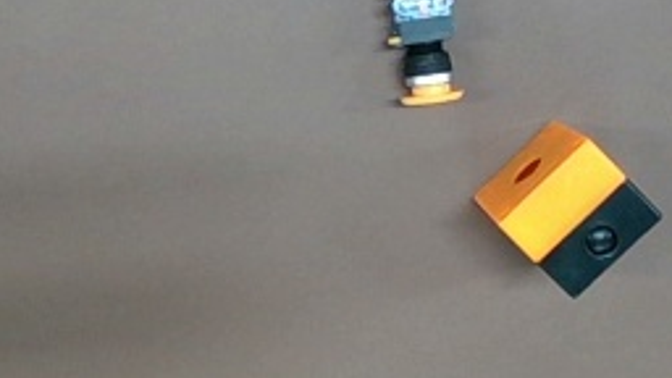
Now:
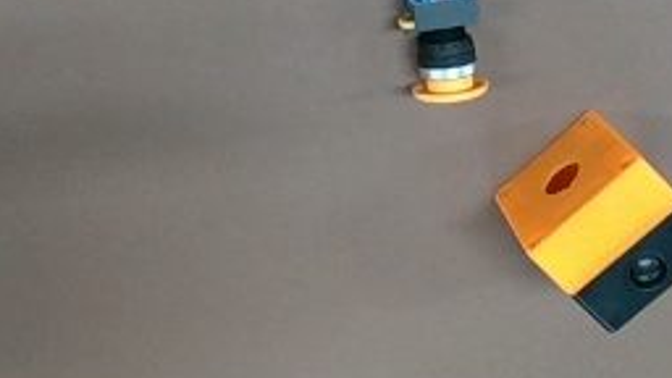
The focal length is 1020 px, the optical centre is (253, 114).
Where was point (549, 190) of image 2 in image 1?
[517, 180]
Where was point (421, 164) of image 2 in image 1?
[410, 167]
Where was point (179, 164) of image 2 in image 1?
[205, 165]
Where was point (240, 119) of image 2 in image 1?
[257, 126]
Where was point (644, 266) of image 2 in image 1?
[598, 237]
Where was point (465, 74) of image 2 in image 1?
[443, 81]
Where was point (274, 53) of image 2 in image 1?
[286, 70]
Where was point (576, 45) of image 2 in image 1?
[537, 65]
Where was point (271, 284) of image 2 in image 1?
[282, 277]
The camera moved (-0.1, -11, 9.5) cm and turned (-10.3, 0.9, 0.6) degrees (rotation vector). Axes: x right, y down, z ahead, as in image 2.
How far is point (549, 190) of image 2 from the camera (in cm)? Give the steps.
Same point in image 1: (517, 180)
Lens distortion: small
Corrected for the turn = (517, 180) rotated by (10.3, -0.9, -0.6) degrees = (501, -7)
Shift in y = -7 − 190 = -197 px
Pixels from centre = -7 − 114 = -121 px
Depth = (focal length × move down − pixels from centre × move ahead) / shift = (1020 × (-11) − (-121) × 9.5) / (-197) = (-11220 − (-1149.5)) / (-197) = -10070.5 / (-197) = 51.1 cm
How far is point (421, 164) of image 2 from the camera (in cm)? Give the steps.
Same point in image 1: (410, 167)
Lens distortion: small
Corrected for the turn = (410, 167) rotated by (10.3, -0.9, -0.6) degrees = (394, -19)
Shift in y = -19 − 164 = -183 px
Pixels from centre = -19 − 114 = -133 px
Depth = (focal length × move down − pixels from centre × move ahead) / shift = (1020 × (-11) − (-133) × 9.5) / (-183) = (-11220 − (-1263.5)) / (-183) = -9956.5 / (-183) = 54.4 cm
